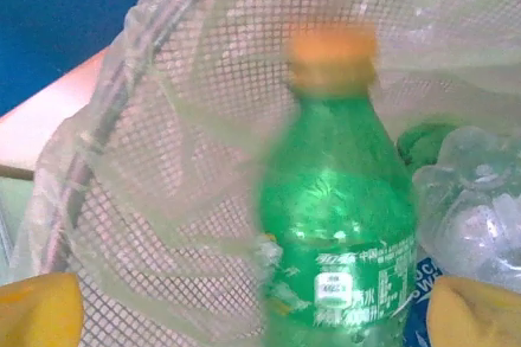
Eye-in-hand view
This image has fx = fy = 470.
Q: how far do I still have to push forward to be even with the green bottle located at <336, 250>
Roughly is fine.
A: 0.04 m
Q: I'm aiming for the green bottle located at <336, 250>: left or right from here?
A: right
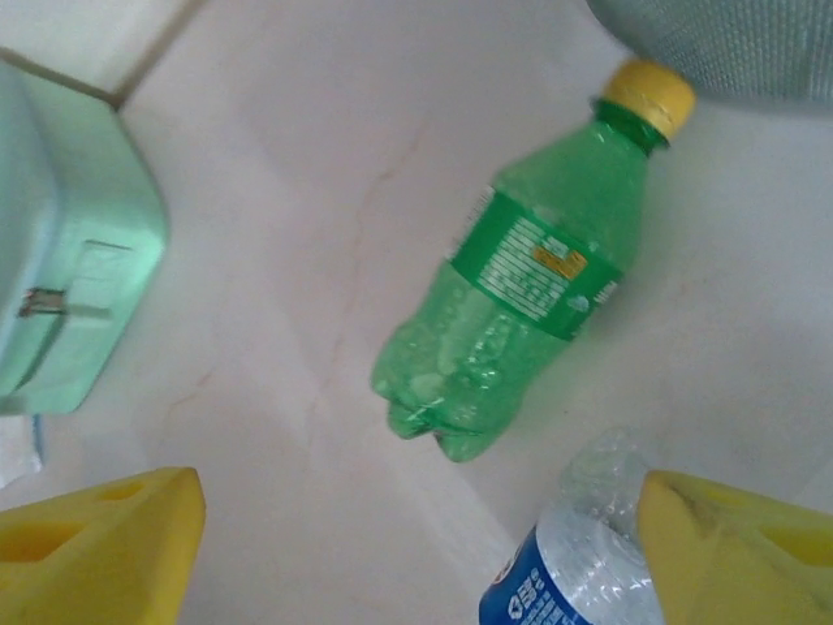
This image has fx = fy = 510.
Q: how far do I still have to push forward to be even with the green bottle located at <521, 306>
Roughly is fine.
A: 0.09 m
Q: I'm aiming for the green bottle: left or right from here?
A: right
